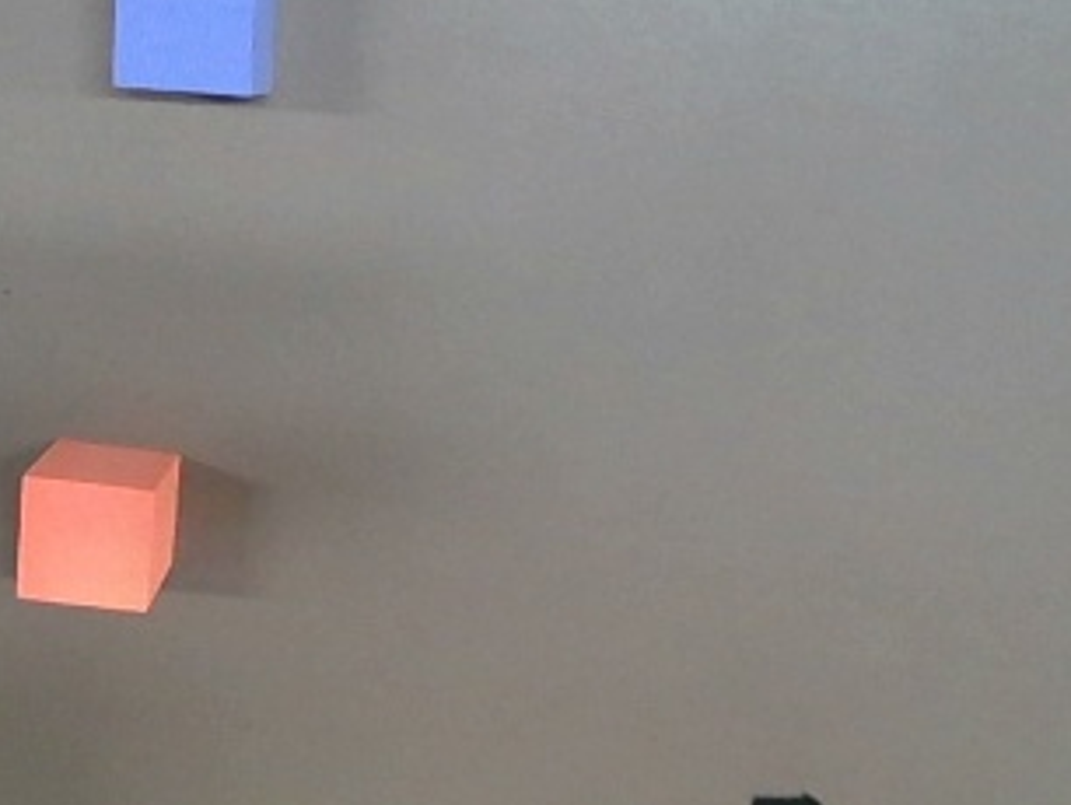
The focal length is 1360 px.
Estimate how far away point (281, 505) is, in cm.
68.5
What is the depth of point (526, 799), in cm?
71.4
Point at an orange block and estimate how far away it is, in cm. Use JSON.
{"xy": [96, 551], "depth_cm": 62.9}
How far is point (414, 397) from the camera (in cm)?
67.0
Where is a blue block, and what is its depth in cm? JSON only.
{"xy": [197, 8], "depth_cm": 57.7}
